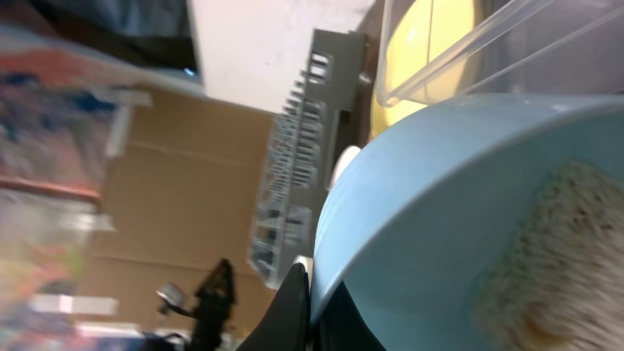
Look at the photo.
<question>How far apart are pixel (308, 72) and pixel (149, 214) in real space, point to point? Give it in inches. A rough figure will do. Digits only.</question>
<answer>32</answer>
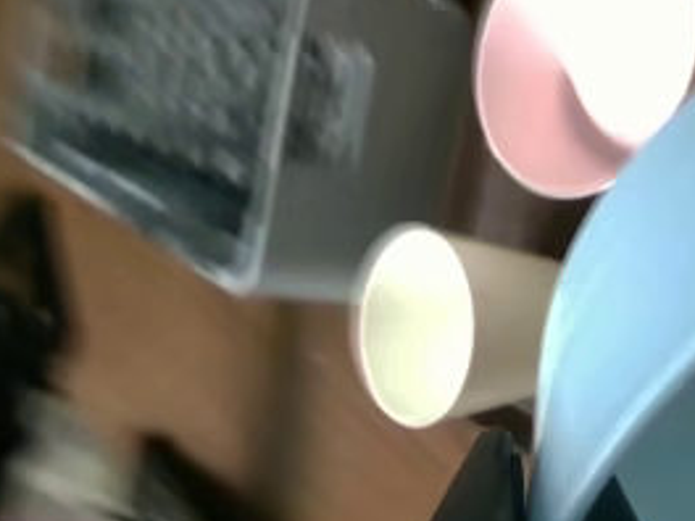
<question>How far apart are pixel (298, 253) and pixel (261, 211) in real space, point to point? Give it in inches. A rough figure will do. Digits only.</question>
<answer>1</answer>
